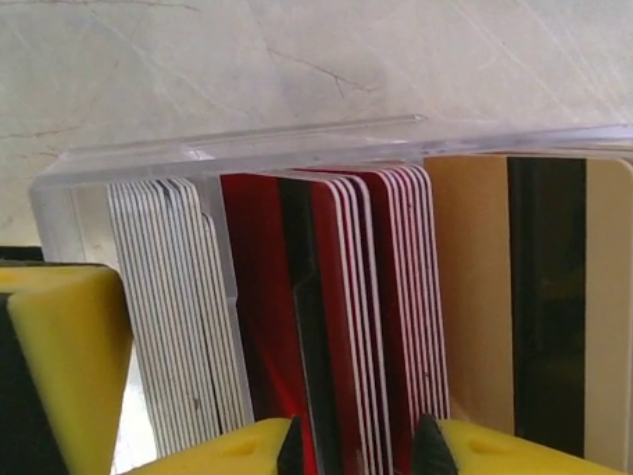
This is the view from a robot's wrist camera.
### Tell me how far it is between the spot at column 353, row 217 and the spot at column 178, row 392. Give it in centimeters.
4.3 cm.

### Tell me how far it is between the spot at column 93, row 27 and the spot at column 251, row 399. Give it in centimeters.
9.8 cm.

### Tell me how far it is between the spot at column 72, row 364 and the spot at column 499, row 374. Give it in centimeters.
6.6 cm.

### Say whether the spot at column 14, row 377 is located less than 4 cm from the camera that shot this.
No.

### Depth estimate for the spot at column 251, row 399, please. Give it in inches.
3.9 in.

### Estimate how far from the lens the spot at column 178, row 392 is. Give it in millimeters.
93 mm.

